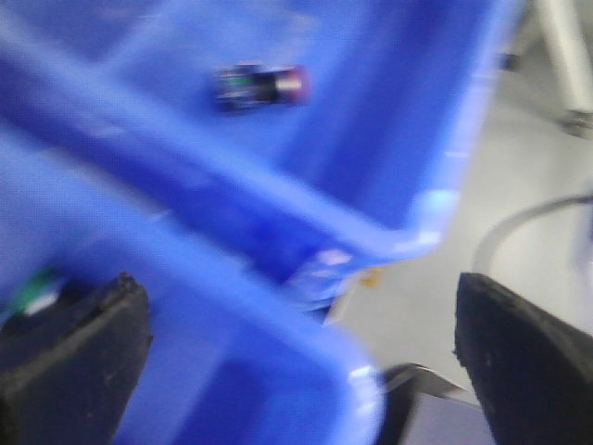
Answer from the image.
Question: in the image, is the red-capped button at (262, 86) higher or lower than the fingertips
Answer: higher

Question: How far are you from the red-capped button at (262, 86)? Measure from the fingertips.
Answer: 31.3 centimeters

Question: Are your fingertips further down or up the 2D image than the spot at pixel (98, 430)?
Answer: up

